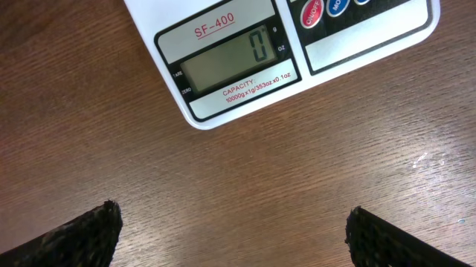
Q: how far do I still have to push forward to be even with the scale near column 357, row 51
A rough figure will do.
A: 70 mm
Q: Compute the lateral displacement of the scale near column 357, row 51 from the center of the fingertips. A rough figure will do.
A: right: 67 mm
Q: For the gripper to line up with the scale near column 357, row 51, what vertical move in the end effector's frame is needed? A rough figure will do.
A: up: 55 mm
